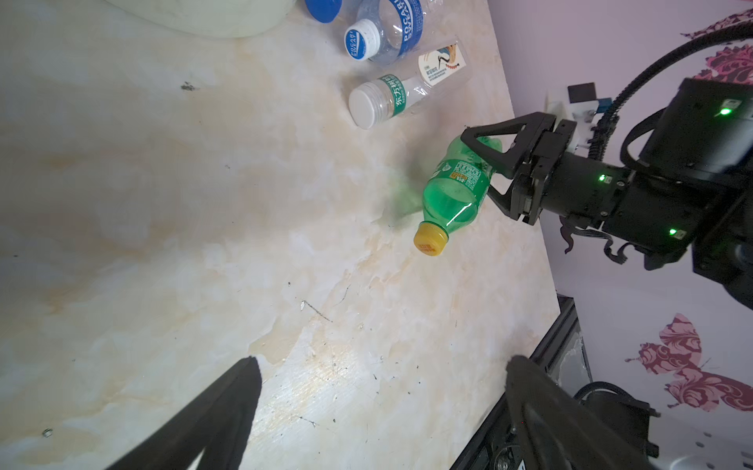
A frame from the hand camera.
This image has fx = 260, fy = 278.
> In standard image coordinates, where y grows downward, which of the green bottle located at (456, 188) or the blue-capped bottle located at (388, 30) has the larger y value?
the green bottle
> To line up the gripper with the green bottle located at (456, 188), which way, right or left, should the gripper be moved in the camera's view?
right
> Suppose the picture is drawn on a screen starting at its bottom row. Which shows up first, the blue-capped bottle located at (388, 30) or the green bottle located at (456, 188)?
the green bottle
